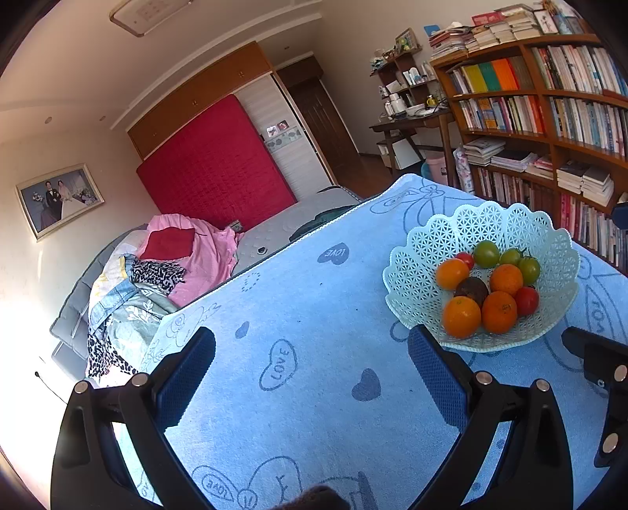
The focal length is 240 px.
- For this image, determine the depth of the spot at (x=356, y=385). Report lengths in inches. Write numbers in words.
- Nine inches
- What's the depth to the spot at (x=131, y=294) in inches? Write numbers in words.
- Thirty-nine inches
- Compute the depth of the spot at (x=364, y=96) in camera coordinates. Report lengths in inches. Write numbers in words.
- One hundred twenty-two inches
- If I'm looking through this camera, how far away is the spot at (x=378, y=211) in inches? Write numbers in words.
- Twenty inches
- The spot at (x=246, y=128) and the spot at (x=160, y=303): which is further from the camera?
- The spot at (x=246, y=128)
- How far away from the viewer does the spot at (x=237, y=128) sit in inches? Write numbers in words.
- One hundred four inches
